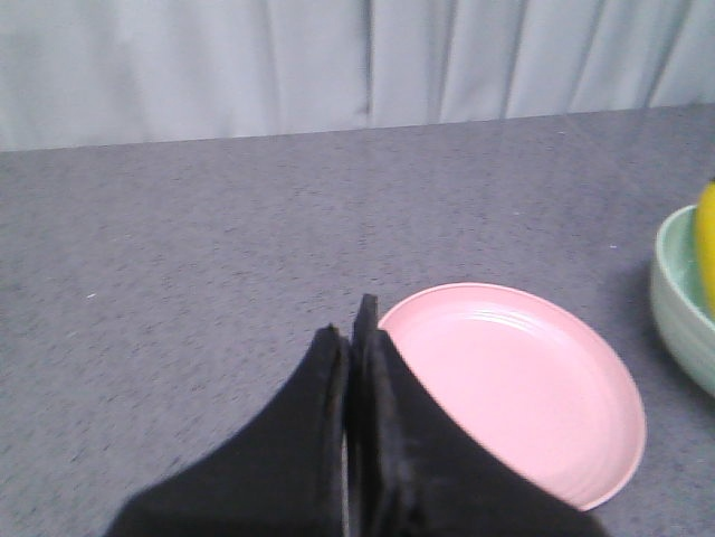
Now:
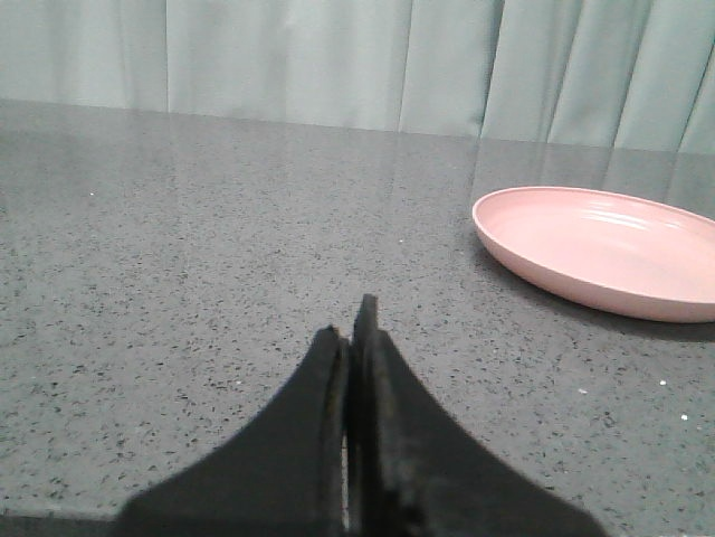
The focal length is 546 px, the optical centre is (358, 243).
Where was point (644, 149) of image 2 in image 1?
[534, 112]
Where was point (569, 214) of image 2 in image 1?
[450, 310]
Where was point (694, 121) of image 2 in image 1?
[583, 78]
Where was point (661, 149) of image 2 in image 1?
[552, 109]
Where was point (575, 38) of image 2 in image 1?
[458, 14]
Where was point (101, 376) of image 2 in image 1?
out of view
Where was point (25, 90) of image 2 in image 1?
out of view
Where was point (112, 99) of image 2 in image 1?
out of view
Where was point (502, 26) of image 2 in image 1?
[376, 13]
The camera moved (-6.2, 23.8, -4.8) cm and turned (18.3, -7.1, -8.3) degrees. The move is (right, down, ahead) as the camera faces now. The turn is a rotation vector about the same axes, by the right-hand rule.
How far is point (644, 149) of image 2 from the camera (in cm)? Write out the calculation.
Same point in image 1: (534, 112)
Lens distortion: small
Without the rotation = (534, 112) rotated by (-18.3, 7.1, 8.3) degrees = (614, 319)
Parallax in y = 319 - 149 = 170 px
Pixels from centre = 319 - 243 = 76 px
Depth = (focal length * move down - pixels from centre * move ahead) / parallax = (546 * 23.8 - 76 * (-4.8)) / 170 = (12994.8 - (-364.8)) / 170 = 13359.6 / 170 = 78.6 cm
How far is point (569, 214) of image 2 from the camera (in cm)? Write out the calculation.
Same point in image 1: (450, 310)
Lens distortion: small
Without the rotation = (450, 310) rotated by (-18.3, 7.1, 8.3) degrees = (509, 526)
Parallax in y = 526 - 214 = 312 px
Pixels from centre = 526 - 243 = 283 px
Depth = (focal length * move down - pixels from centre * move ahead) / parallax = (546 * 23.8 - 283 * (-4.8)) / 312 = (12994.8 - (-1358.4)) / 312 = 14353.2 / 312 = 46.0 cm
